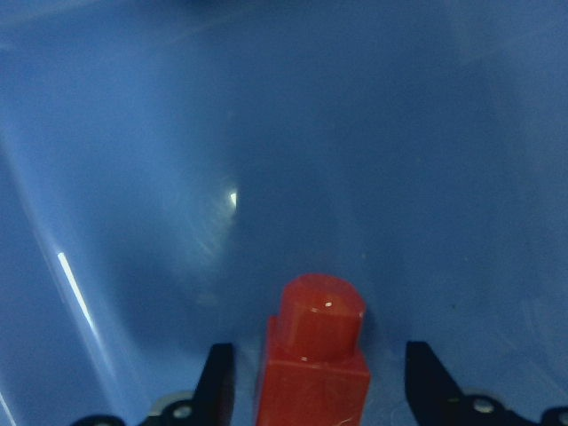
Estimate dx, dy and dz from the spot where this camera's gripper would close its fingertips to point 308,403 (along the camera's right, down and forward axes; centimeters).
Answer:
(-0.6, -0.2, -3.8)

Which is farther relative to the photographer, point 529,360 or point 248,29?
point 529,360

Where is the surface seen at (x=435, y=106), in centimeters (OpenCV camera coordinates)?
(5.0, -3.6, 13.7)

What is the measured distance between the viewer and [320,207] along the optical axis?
0.467 feet

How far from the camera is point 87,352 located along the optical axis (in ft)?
0.49

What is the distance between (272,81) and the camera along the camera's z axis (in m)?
0.13

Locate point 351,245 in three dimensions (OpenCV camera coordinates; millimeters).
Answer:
(23, 11, 146)

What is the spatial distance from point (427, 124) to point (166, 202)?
0.301 ft

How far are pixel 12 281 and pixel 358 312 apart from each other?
0.356 feet

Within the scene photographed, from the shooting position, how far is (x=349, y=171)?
5.52 inches

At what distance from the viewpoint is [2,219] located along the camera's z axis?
0.13m

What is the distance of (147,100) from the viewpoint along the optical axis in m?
0.13

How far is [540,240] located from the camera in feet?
0.48

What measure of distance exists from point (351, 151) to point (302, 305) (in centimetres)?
5.4

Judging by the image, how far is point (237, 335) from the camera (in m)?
0.15

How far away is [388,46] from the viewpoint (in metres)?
0.13

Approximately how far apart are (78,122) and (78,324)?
0.232 ft

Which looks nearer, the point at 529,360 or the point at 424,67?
the point at 424,67

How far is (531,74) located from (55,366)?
7.31 inches

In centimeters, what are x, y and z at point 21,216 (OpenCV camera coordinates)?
(-8.7, 0.0, 13.5)

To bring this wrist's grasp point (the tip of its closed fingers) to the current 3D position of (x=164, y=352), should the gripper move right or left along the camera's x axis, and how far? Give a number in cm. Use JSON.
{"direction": "left", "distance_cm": 5.7}

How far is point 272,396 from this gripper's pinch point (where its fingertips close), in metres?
0.04

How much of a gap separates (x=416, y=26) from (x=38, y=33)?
118mm
